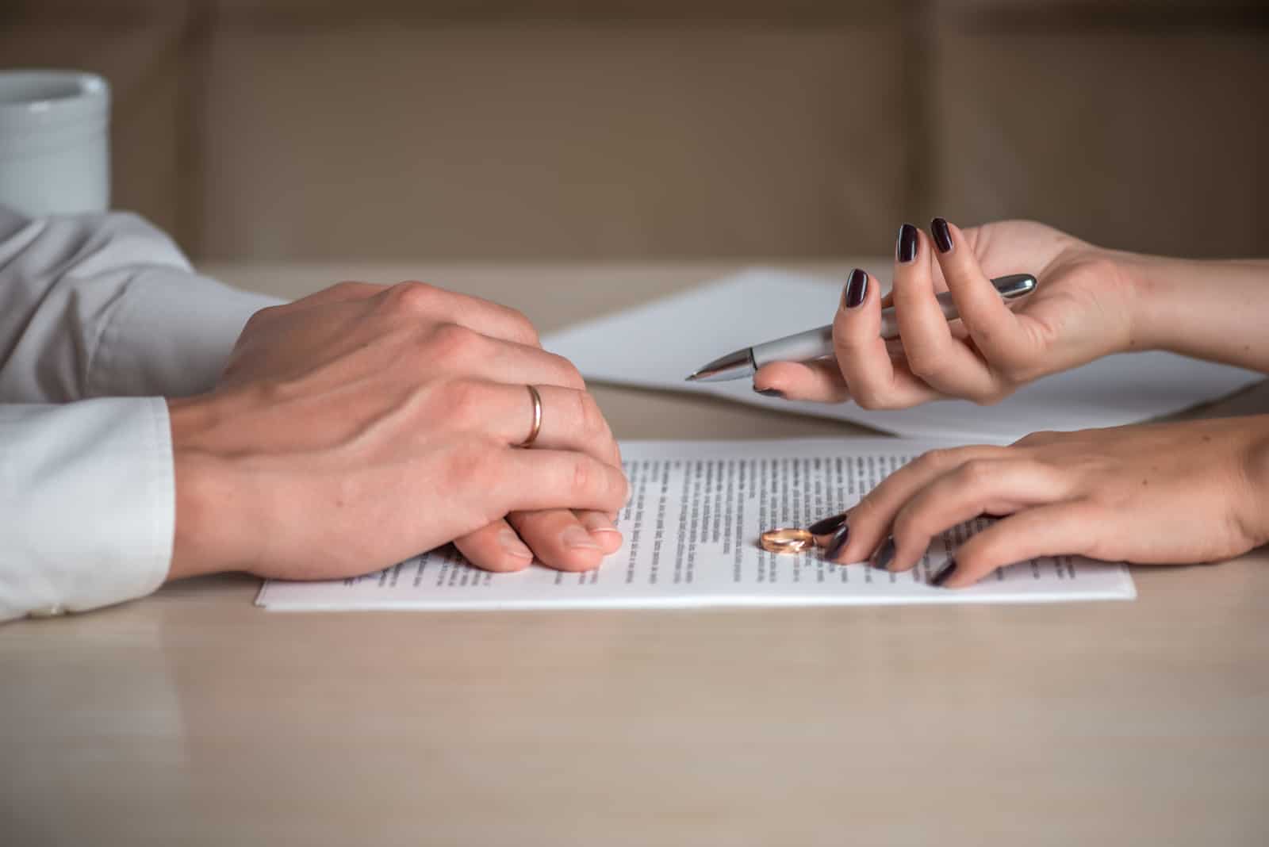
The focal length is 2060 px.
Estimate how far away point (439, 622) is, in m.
0.666
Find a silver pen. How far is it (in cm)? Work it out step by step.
Position in the image: (825, 338)
Endpoints: (688, 378), (1033, 279)
Apparent span = sqrt((1033 - 688)^2 + (378 - 279)^2) = 359 px
Actual span: about 13.6 cm
Depth = focal length * actual span / apparent span = 2060 * 13.6 / 359 = 78.0 cm
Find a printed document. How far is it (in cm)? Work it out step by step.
Position in the image: (720, 540)
Endpoints: (263, 591), (1120, 565)
Apparent span = sqrt((1120 - 263)^2 + (591 - 565)^2) = 857 px
Actual span: about 28.9 cm
Depth = focal length * actual span / apparent span = 2060 * 28.9 / 857 = 69.5 cm
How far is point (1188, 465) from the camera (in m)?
0.684
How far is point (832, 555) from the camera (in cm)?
69.1
